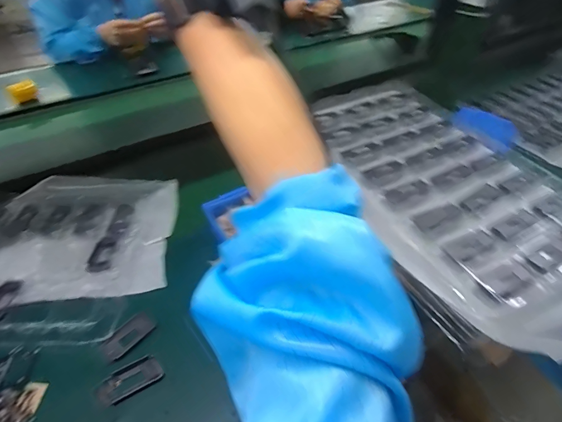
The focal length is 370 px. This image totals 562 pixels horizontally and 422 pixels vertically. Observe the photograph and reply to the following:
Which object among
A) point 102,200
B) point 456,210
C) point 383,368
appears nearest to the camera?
point 383,368

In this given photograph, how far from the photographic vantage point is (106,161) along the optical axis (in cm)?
86.8

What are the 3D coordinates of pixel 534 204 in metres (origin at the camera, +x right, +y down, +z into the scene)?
(0.392, -0.010, 0.568)

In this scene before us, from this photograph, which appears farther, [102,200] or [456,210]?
[102,200]

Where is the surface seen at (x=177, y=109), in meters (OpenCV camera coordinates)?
(-0.298, -0.290, 1.056)

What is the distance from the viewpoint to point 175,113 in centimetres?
105.0

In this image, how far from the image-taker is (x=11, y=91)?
1.035 meters

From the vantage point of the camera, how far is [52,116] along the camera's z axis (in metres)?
0.995

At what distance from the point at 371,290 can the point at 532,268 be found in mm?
393

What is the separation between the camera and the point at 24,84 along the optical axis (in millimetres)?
1035

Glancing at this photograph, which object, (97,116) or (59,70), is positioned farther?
(59,70)

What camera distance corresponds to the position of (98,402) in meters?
0.468

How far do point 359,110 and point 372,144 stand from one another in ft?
0.362

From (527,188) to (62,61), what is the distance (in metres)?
1.432

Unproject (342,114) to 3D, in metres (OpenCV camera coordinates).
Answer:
(0.121, -0.189, 0.720)

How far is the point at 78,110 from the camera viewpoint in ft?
3.336

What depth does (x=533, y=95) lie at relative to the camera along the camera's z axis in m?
1.063

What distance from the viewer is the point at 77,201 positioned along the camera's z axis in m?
0.716

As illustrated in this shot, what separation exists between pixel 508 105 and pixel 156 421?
1154mm

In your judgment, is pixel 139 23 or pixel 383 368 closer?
pixel 383 368

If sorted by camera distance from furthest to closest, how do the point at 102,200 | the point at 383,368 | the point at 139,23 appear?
the point at 139,23 → the point at 102,200 → the point at 383,368

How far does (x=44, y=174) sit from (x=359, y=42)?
3.857ft

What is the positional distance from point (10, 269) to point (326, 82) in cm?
103.1
